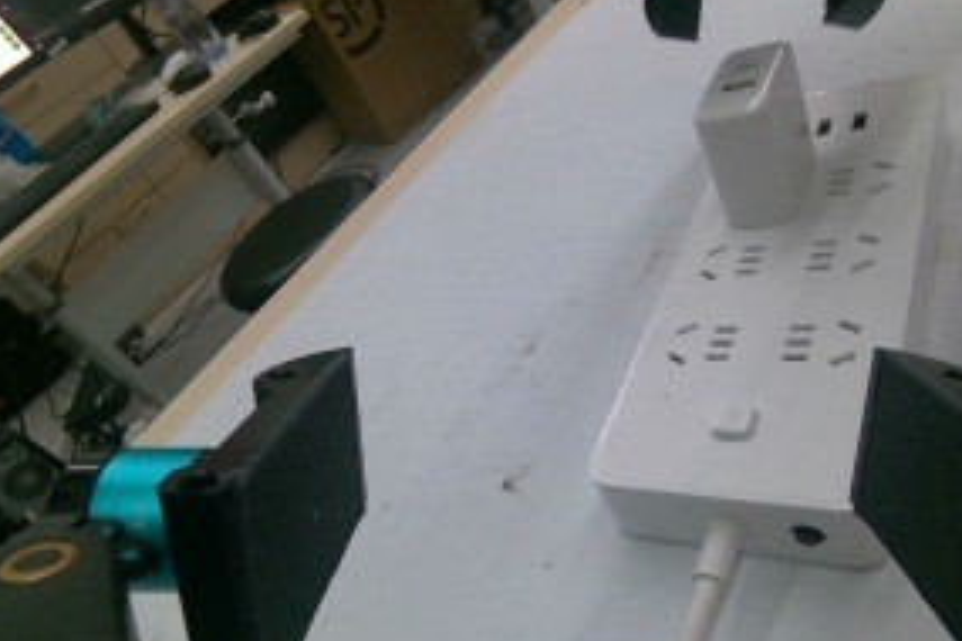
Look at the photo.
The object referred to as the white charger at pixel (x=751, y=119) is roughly 6.4 cm long.
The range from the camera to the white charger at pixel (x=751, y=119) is 24.6 cm.
